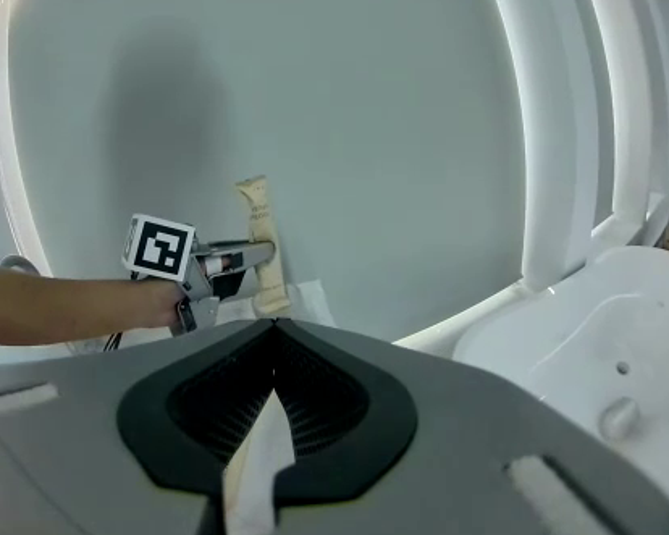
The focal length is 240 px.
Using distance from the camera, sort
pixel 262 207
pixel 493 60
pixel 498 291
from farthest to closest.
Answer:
pixel 498 291
pixel 493 60
pixel 262 207

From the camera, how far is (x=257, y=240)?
0.342m

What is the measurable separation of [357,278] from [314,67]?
54.0 centimetres

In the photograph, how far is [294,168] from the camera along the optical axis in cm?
50.6

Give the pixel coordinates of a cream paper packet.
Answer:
(251, 484)

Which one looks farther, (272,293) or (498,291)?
(498,291)

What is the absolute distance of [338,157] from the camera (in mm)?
525

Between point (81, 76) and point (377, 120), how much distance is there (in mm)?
730

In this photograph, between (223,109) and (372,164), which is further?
(372,164)

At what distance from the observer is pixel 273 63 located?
38.9 cm

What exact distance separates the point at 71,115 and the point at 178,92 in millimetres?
287

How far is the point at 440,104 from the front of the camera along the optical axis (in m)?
0.544

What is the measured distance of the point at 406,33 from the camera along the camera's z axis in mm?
438

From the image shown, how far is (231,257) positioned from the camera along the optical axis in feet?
0.991

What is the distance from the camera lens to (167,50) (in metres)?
0.300

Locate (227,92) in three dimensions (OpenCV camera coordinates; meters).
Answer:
(-0.216, -0.359, 0.387)

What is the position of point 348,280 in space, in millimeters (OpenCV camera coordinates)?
(37, 35, 673)

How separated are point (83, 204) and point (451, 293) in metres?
1.095
